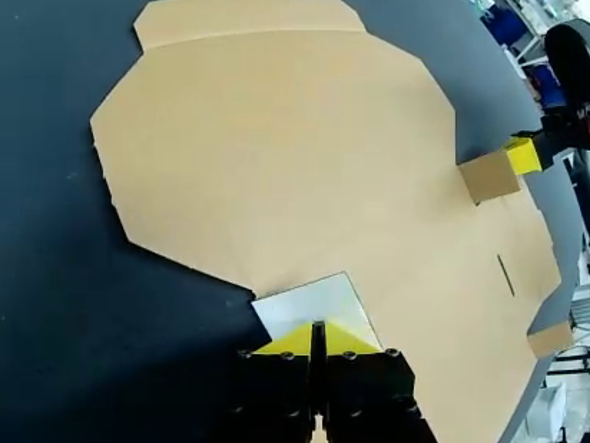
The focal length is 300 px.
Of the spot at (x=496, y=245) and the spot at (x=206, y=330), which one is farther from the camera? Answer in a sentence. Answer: Of the spot at (x=206, y=330) and the spot at (x=496, y=245), the one with the larger depth is the spot at (x=496, y=245).
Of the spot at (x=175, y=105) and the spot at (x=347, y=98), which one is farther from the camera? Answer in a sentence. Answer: Of the spot at (x=347, y=98) and the spot at (x=175, y=105), the one with the larger depth is the spot at (x=347, y=98).
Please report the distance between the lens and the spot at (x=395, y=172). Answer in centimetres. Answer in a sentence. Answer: Along the camera's viewing axis, the spot at (x=395, y=172) is 17.9 centimeters out.
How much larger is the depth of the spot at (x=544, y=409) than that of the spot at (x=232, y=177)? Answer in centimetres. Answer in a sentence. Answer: The spot at (x=544, y=409) sits deeper in the scene than the spot at (x=232, y=177), by 107.6 centimeters.
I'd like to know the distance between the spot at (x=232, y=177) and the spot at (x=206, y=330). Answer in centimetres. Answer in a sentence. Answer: The vector from the spot at (x=232, y=177) to the spot at (x=206, y=330) has a length of 6.7 centimeters.
